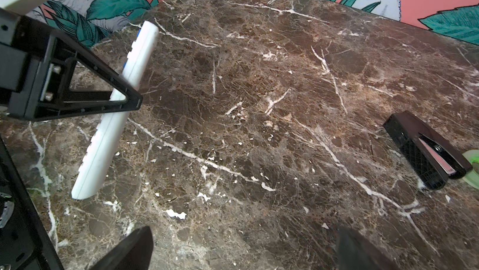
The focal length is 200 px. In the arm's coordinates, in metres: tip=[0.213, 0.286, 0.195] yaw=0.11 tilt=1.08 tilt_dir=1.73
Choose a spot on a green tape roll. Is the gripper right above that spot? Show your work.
Green tape roll: pixel (475, 154)
Where the gripper would land: (255, 261)
Error right in the picture ≈ 0.309 m
Error up in the picture ≈ 0.110 m
Picture right, in the arm's axes = (cos(yaw), sin(yaw)) = (cos(0.11), sin(0.11)) = (0.994, 0.110)
Picture up, in the arm's axes = (-sin(yaw), cos(yaw)) = (-0.110, 0.994)
Move = error right × picture right + error up × picture up = 0.309 × (0.994, 0.110) + 0.110 × (-0.110, 0.994) = (0.295, 0.143) m
Target = tip + move = (0.213, 0.286) + (0.295, 0.143) = (0.508, 0.429) m
Length of the move = √(0.295² + 0.143²) = 0.328 m
Lined up (within 0.02 m)? 0.328 ≥ 0.02, so no
